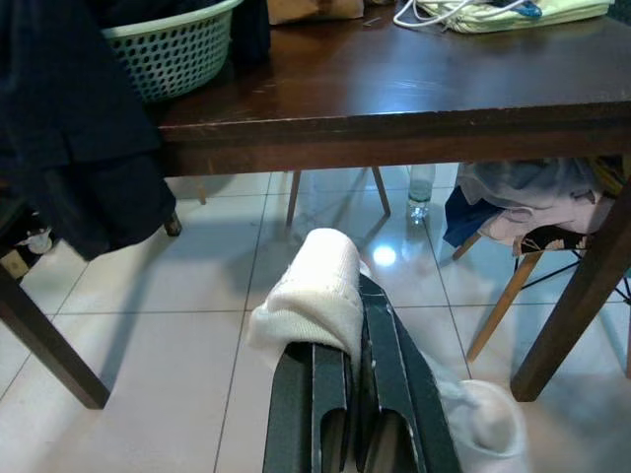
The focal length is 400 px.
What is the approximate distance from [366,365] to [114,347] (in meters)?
1.134

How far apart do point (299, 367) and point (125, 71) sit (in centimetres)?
39.9

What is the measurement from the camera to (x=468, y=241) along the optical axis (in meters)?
1.160

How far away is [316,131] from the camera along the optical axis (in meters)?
0.452

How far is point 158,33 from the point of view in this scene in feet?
1.329

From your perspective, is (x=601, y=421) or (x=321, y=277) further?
(x=601, y=421)

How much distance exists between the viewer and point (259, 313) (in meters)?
0.078

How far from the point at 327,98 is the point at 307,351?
447 millimetres

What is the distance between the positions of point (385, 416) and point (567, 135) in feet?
1.616

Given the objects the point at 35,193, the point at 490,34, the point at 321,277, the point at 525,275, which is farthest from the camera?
the point at 525,275

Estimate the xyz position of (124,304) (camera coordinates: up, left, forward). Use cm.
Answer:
(-19.2, 55.3, 114.5)

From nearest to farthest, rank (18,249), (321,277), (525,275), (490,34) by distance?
(321,277), (490,34), (525,275), (18,249)

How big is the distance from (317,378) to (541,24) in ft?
2.531

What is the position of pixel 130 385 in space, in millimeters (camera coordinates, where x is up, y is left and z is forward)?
(-357, 450, 960)

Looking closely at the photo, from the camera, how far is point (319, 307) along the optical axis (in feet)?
0.245

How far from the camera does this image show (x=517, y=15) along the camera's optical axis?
624mm

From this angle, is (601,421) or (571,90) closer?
(571,90)

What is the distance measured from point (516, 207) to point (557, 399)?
48.4cm

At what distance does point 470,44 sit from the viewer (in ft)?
1.969

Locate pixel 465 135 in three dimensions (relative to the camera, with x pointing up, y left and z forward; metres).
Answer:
(0.115, -0.167, 0.453)

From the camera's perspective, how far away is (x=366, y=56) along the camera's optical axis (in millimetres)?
587

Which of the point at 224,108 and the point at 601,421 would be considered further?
the point at 601,421

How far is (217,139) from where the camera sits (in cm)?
46.1
